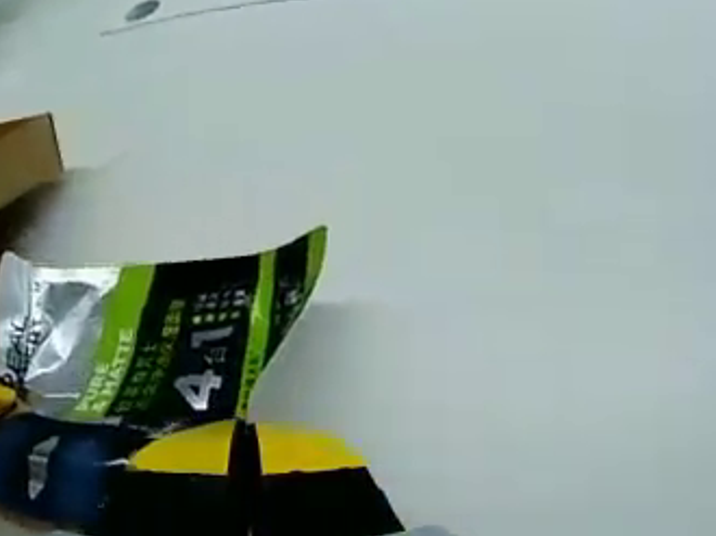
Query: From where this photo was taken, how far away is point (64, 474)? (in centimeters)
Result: 11.8cm.
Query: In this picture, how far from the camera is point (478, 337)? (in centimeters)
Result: 18.4cm.
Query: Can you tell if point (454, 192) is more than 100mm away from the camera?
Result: Yep.
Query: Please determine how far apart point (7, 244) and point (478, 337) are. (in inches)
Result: 11.1in.
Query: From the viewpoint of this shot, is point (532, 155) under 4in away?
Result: Nope.
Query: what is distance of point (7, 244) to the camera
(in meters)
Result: 0.232m.
